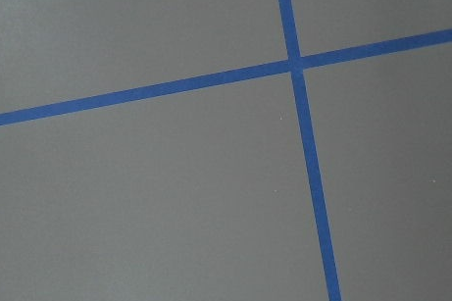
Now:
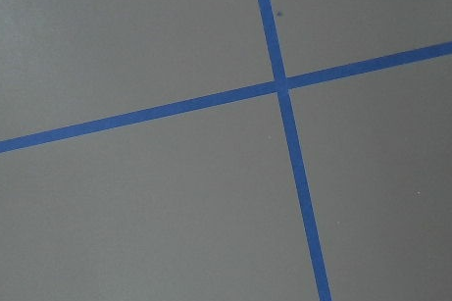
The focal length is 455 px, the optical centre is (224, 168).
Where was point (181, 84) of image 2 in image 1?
[190, 60]
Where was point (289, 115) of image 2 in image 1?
[302, 96]
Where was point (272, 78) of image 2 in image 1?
[285, 57]
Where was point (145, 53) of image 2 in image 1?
[153, 26]
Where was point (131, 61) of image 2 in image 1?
[138, 34]
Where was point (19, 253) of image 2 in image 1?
[14, 232]
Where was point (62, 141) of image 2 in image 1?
[63, 116]
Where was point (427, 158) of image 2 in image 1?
[444, 145]
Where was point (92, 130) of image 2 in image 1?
[95, 106]
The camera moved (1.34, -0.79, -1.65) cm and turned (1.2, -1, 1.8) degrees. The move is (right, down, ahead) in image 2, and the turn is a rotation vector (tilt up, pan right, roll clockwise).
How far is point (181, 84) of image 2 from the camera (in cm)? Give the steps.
Match in image 1: (190, 60)
Lens distortion: small
With the camera's turn undone = (190, 60) rotated by (-1.2, 1, -1.8) degrees = (195, 71)
Parallax in x = 195 - 181 = 14 px
Pixels from centre = 195 - 224 = -29 px
Depth = (focal length · move right - pixels from centre · move ahead) / parallax = (455 · 1.34 - (-29) · (-1.65)) / 14 = (609.7 - 47.85) / 14 = 561.85 / 14 = 40.1 cm
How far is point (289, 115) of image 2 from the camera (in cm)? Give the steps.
Match in image 1: (302, 96)
Lens distortion: small
With the camera's turn undone = (302, 96) rotated by (-1.2, 1, -1.8) degrees = (308, 103)
Parallax in x = 308 - 289 = 19 px
Pixels from centre = 308 - 224 = 84 px
Depth = (focal length · move right - pixels from centre · move ahead) / parallax = (455 · 1.34 - 84 · (-1.65)) / 19 = (609.7 - (-138.6)) / 19 = 748.3 / 19 = 39.4 cm
